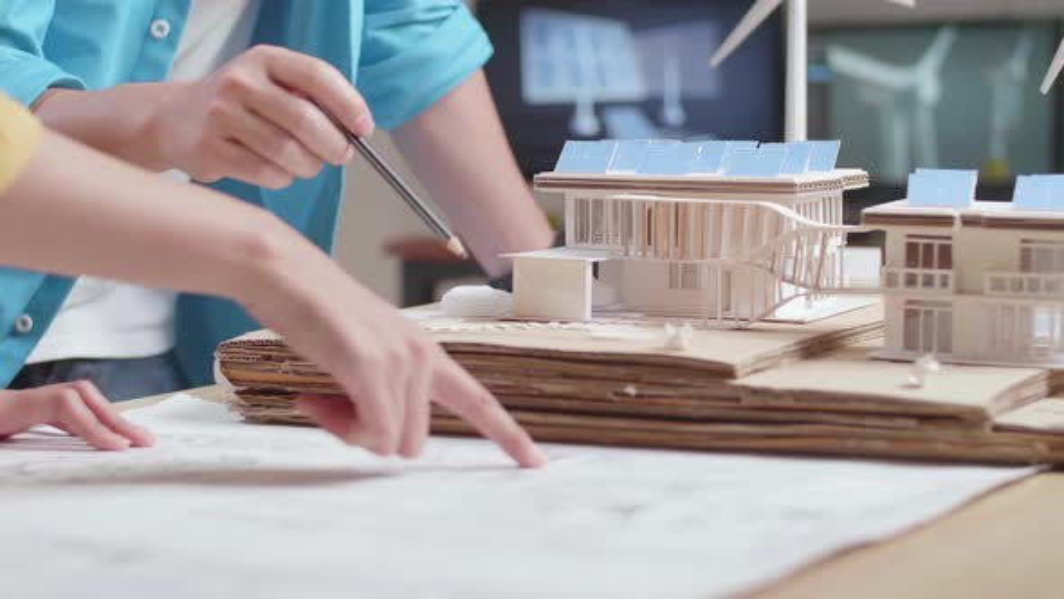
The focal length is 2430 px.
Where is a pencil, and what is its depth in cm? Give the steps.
Position in the image: (408, 195)
Edges: (347, 130), (466, 257)
Size in the image = √((466 − 347)² + (257 − 130)²) = 174 px
Real size ≈ 11.8 cm
Distance = focal length × real size / size in the image = 2430 × 11.8 / 174 = 164.8 cm
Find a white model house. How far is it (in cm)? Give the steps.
Position in the image: (693, 231)
Edges: (513, 257), (848, 228)
Size in the image = √((848 − 513)² + (257 − 228)²) = 336 px
Real size ≈ 23.3 cm
Distance = focal length × real size / size in the image = 2430 × 23.3 / 336 = 168.5 cm
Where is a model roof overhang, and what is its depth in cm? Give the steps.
Position in the image: (704, 183)
Edges: (534, 183), (866, 183)
Size in the image = 866 − 534 = 332 px
Real size ≈ 23.0 cm
Distance = focal length × real size / size in the image = 2430 × 23.0 / 332 = 168.3 cm
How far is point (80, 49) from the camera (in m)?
2.018
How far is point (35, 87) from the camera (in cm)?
178.4
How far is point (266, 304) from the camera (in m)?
1.355
